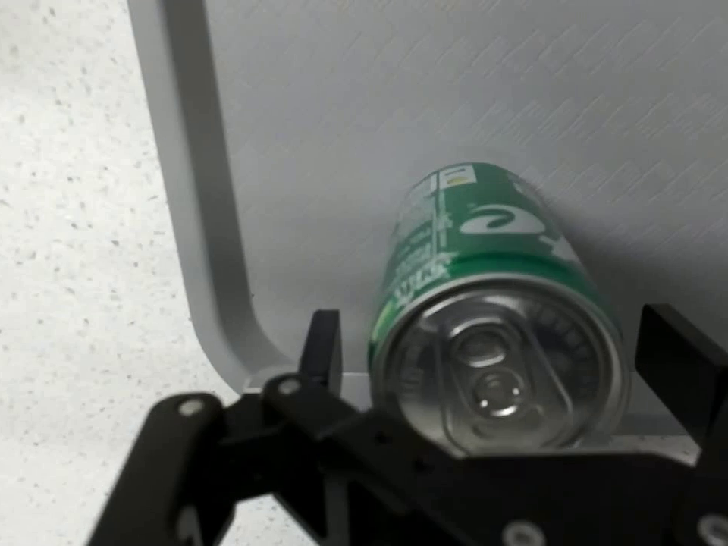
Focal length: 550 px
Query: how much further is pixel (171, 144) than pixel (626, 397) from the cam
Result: 79 millimeters
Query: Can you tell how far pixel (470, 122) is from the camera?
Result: 196 millimeters
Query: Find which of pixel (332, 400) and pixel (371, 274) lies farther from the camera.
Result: Pixel (371, 274)
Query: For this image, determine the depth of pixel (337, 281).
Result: 226 millimeters
